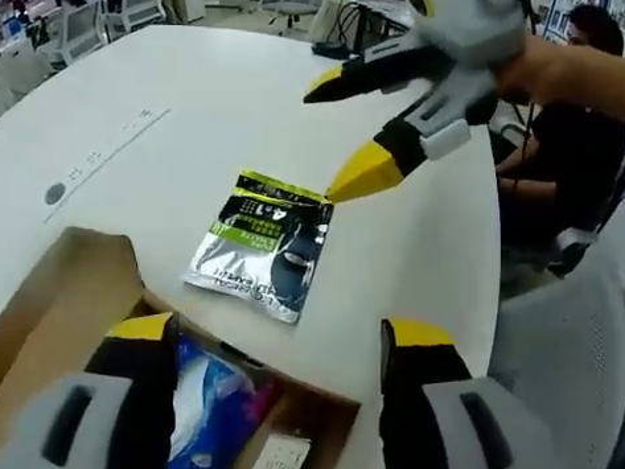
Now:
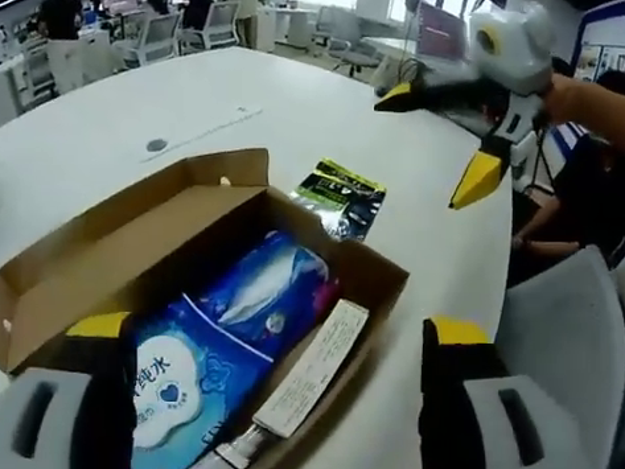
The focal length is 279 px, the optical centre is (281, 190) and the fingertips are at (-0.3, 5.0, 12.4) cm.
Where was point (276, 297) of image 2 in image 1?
[194, 437]
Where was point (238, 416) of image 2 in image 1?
out of view
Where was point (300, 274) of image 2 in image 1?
[216, 402]
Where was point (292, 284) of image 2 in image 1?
[208, 418]
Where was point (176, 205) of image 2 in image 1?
[76, 291]
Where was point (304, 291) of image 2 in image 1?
[229, 413]
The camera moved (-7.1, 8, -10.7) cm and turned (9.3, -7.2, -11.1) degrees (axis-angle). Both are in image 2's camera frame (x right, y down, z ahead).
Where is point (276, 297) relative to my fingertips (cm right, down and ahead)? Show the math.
Same point in image 1: (194, 437)
Lens distortion: too large to triangulate
Depth ≈ 21.1 cm
Right of the camera ≈ -0.3 cm
Down from the camera ≈ 8.6 cm
Offset = (right, down, depth) - fingertips = (-0.3, 8.6, 21.1) - (-0.3, 5.0, 12.4) = (0.0, 3.6, 8.7) cm
Between the fingers? no
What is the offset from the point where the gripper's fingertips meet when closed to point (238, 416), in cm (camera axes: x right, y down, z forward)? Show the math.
Same point in image 1: out of view, so can't triangulate
Depth ≈ 15.1 cm
Right of the camera ≈ -3.1 cm
Down from the camera ≈ 16.4 cm
Offset = (right, down, depth) - fingertips = (-3.1, 16.4, 15.1) - (-0.3, 5.0, 12.4) = (-2.8, 11.4, 2.7) cm
Between the fingers? no
